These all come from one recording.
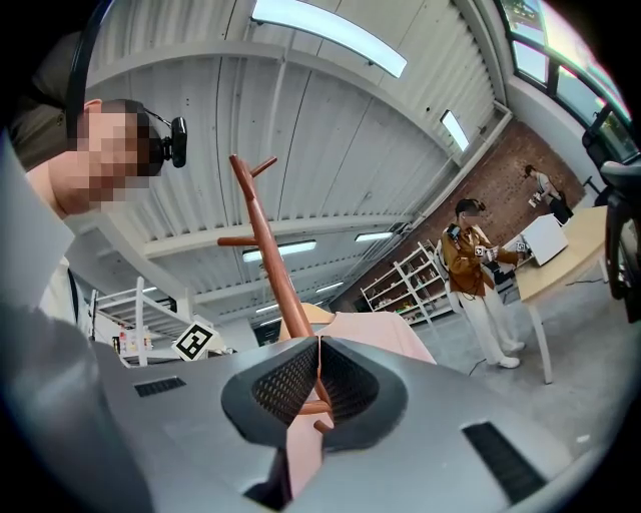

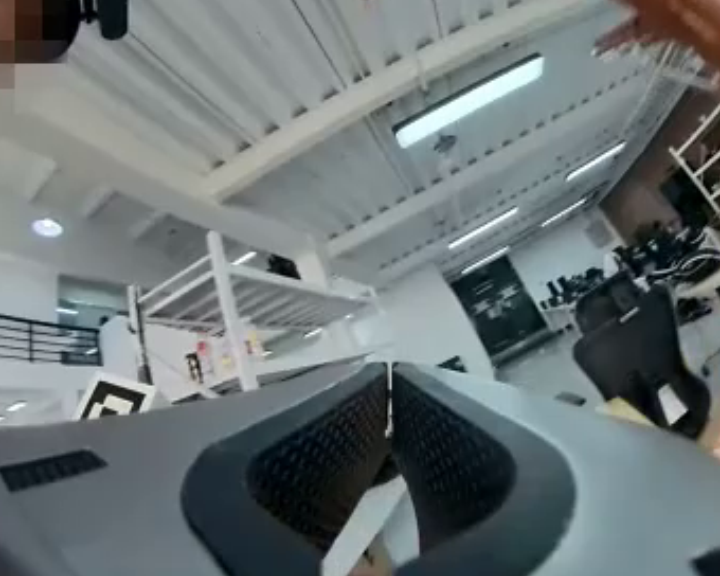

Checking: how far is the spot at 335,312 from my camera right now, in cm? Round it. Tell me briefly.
Looks like 280 centimeters.
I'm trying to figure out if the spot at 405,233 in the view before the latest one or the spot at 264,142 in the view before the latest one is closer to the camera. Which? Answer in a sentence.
Pretty sure it's the spot at 264,142 in the view before the latest one.
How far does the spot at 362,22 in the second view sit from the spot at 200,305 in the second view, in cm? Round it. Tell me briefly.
Straight line: 183 centimeters.
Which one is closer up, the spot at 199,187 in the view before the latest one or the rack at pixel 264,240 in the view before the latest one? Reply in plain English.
The rack at pixel 264,240 in the view before the latest one, by the look of it.
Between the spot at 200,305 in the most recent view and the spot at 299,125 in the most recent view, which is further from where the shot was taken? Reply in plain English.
The spot at 299,125 in the most recent view, by depth.
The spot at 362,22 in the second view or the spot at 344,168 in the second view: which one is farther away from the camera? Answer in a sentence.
The spot at 344,168 in the second view, it's more distant.
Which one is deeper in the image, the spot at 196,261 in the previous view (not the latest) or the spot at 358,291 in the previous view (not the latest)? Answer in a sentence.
It's the spot at 358,291 in the previous view (not the latest).
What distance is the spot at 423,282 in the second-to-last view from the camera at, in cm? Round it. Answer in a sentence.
The camera is 380 centimeters from the spot at 423,282 in the second-to-last view.
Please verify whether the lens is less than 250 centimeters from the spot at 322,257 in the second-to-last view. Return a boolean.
false
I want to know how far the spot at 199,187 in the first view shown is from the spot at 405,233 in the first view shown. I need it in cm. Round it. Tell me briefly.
approx 494 centimeters
